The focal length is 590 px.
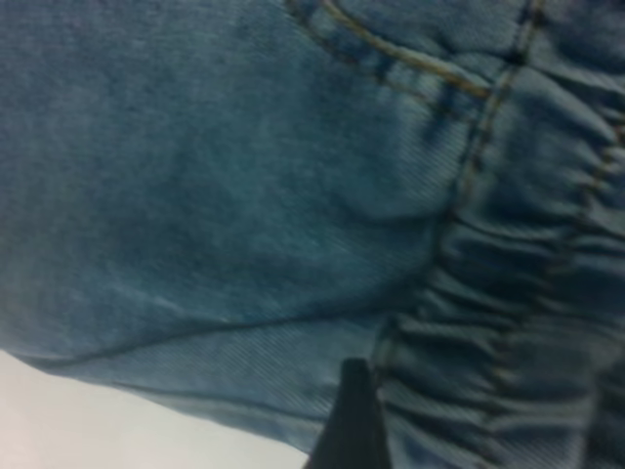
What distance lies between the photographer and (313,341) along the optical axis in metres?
0.160

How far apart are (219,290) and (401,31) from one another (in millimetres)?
83

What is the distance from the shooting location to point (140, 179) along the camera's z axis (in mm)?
176

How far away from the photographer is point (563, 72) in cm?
13.6

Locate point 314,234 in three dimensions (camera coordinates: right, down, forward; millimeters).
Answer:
(2, -2, 154)

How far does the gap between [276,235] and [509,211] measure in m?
0.059

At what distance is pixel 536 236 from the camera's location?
13.7 centimetres

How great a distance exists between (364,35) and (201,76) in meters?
0.047

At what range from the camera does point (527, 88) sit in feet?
0.451

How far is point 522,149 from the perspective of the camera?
138mm

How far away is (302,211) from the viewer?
0.511 feet

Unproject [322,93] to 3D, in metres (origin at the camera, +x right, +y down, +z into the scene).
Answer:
(0.004, -0.038, 0.155)

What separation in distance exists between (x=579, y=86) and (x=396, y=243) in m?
0.054

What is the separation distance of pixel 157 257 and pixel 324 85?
0.068 m

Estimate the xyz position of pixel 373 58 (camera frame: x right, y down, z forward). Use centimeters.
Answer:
(1.7, -4.5, 14.9)

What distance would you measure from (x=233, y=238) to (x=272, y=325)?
0.087 ft

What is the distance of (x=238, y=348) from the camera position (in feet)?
0.552

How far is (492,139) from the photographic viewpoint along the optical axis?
0.138 m
